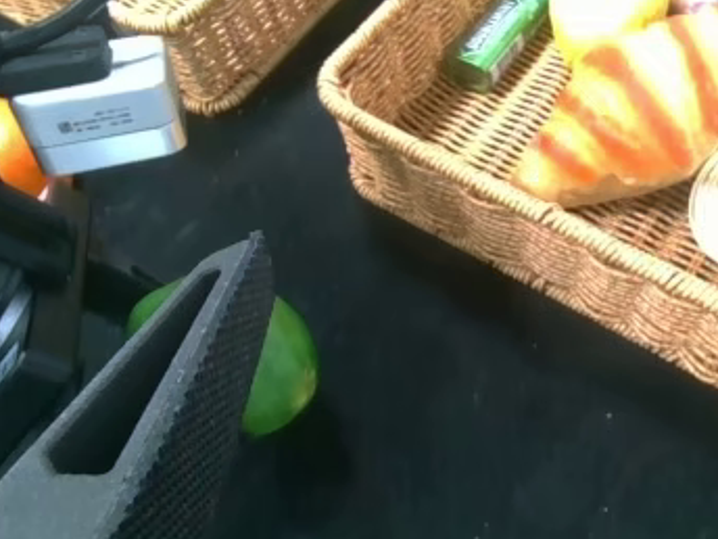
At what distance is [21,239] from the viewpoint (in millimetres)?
230

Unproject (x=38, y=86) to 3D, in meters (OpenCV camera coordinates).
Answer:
(-0.086, -0.049, 0.202)

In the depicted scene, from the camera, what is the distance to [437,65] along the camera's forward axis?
38.5 cm

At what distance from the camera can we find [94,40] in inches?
8.16

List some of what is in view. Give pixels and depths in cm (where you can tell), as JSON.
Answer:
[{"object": "orange", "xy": [7, 145]}, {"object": "lime", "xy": [282, 362], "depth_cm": 27.1}]

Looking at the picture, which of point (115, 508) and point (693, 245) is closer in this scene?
point (115, 508)

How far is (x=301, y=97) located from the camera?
0.414m

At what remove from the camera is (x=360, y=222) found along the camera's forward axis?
361 millimetres

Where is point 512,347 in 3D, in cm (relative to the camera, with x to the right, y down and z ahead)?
(7.2, 3.6, 30.9)

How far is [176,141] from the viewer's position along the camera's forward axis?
0.211 m

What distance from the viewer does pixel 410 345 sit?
1.052 ft

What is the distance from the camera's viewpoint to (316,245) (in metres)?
0.359

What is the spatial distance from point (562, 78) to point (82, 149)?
269 mm

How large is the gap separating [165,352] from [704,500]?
0.804 feet

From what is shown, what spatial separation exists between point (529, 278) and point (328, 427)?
0.382 feet

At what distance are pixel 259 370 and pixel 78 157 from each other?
10.1 cm

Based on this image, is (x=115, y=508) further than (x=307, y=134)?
No

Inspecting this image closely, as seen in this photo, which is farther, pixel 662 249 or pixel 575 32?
pixel 575 32
